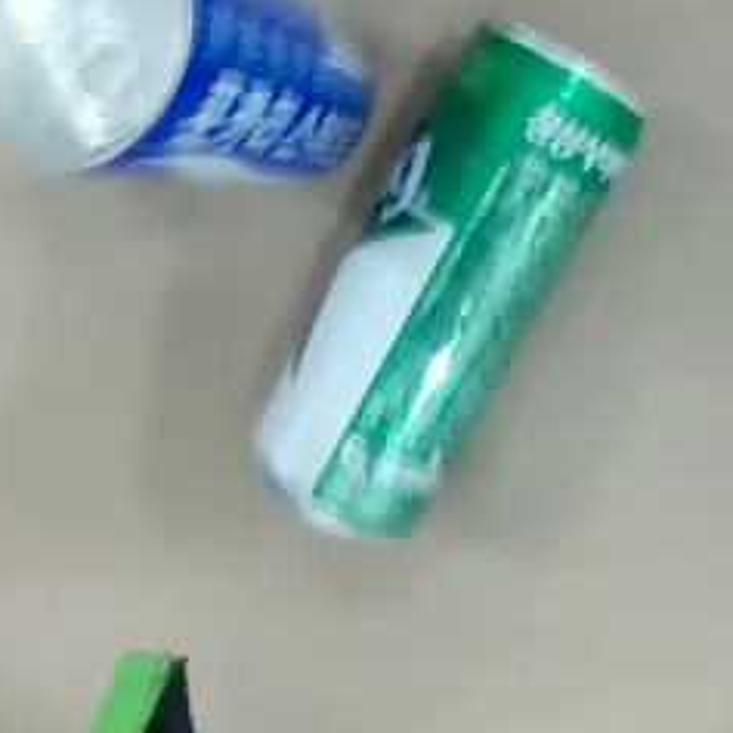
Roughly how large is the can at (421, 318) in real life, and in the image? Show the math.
Physical span ≈ 13.3 cm
Edges: (307, 518), (573, 54)
Span in the image = √((573 - 307)² + (518 - 54)²) = 535 px
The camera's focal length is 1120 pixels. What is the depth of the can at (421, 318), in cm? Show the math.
Depth = focal length · physical span / span in the image = 1120 · 13.3 / 535 = 27.8 cm
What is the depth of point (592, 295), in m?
0.316
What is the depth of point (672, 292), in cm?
31.3
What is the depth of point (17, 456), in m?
0.348
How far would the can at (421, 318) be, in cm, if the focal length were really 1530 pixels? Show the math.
Depth = focal length · physical span / span in the image = 1530 · 13.3 / 535 = 38.0 cm
